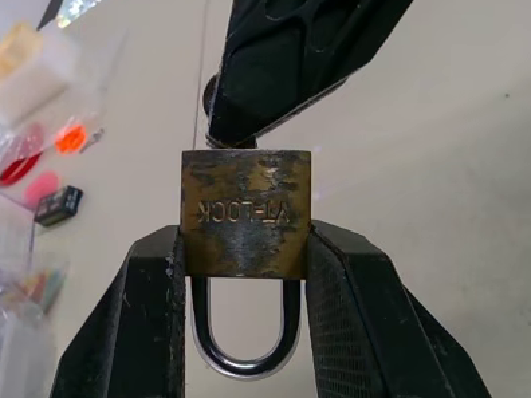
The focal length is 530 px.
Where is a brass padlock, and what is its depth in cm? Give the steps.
Pixel: (247, 213)
Endpoints: (180, 215), (310, 215)
Apparent size = 310 - 180 = 130 px
Real size: about 2.5 cm
Distance = focal length * real size / apparent size = 530 * 2.5 / 130 = 10.2 cm
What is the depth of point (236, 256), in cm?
10.1
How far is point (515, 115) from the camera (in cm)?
23.6
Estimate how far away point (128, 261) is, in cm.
8.0
